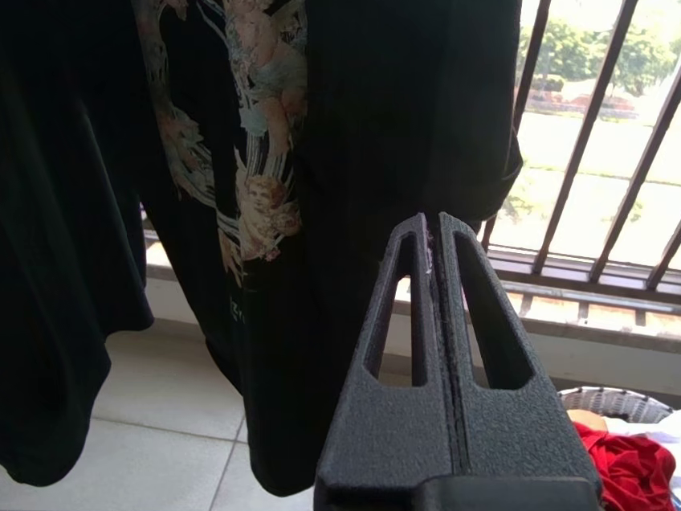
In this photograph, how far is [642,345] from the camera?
3.573 feet

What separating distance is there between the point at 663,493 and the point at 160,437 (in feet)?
3.306

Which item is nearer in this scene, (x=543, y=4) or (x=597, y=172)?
(x=543, y=4)

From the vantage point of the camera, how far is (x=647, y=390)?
120.4 centimetres

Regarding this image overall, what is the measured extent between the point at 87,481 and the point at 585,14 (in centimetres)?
131.4

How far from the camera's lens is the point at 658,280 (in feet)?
3.544

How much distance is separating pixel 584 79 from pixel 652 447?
23.64 inches

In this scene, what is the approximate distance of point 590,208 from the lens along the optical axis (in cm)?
104.4

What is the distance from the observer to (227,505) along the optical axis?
1.112 meters

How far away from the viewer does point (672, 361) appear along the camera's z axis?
1111mm

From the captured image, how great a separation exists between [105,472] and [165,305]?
1.270 feet

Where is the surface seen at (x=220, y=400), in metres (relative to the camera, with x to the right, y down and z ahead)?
(-0.285, 0.346, 1.282)

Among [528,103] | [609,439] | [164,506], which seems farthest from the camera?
[164,506]

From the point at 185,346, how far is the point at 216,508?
429 mm

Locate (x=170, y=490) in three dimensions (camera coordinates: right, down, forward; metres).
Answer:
(-0.357, 0.497, 1.137)

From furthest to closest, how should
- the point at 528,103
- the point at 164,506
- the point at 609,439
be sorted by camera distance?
1. the point at 164,506
2. the point at 528,103
3. the point at 609,439

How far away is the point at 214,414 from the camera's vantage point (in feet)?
4.130

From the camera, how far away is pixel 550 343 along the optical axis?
115.0 centimetres

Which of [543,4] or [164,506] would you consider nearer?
[543,4]

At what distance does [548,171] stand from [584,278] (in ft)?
0.905

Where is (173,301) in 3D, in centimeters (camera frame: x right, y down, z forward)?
(-40.1, 11.1, 130.8)

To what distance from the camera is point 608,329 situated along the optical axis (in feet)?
3.557

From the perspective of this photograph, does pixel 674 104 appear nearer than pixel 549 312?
Yes
